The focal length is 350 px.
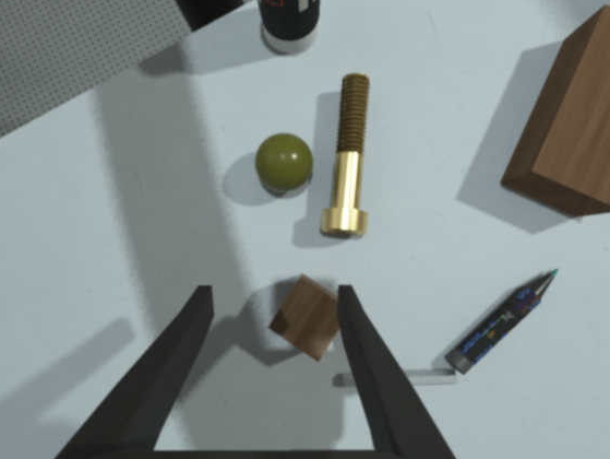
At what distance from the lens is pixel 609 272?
0.249m

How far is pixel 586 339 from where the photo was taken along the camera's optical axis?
24.6cm

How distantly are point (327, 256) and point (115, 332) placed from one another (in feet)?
0.536

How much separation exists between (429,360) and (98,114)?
0.303 m

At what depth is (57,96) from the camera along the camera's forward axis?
1.074 metres

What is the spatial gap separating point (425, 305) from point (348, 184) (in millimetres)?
100

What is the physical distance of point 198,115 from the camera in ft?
0.866

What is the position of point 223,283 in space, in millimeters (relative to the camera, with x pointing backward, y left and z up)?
(-255, 59, -39)

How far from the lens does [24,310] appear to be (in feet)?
0.846

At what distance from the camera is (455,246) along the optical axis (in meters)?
0.253

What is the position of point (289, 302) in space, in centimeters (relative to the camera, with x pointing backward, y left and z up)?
(-21.7, 1.0, -4.4)

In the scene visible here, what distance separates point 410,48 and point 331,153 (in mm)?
100

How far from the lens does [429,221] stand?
25.4cm

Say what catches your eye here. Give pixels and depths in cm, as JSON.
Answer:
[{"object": "marker", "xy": [500, 324], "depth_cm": 23.5}, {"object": "bolt", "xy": [349, 160], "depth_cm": 23.3}, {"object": "block", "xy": [308, 318], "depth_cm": 21.6}, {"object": "ball", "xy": [284, 162], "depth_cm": 22.0}]

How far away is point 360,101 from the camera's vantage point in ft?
0.778

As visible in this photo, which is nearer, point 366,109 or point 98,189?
point 366,109
